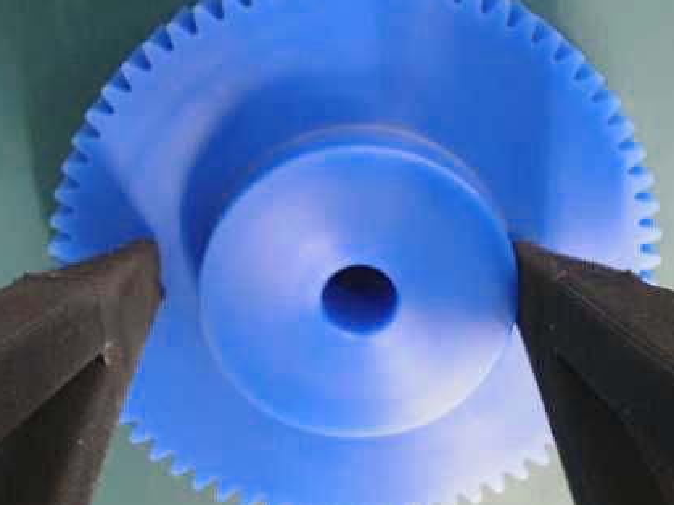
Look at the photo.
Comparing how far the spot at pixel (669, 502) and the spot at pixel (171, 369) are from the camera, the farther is the spot at pixel (171, 369).
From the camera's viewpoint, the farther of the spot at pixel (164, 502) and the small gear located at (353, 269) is the spot at pixel (164, 502).
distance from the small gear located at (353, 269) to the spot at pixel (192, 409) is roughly 3.7 cm
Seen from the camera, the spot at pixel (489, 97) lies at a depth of 16.2 cm.
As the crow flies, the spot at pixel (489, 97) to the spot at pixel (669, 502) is 6.8 cm.
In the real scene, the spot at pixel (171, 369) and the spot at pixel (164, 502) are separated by 4.6 cm, point to point.
